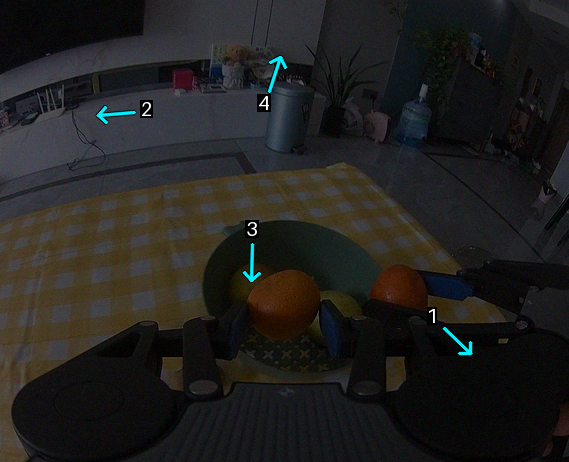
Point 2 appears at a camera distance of 121.6 cm.
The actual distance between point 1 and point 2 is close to 174.1 cm.
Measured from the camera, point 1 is 6.5 cm away.
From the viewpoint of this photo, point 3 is 29.6 cm away.
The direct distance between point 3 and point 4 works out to 188.1 cm.
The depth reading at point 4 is 168.2 cm.
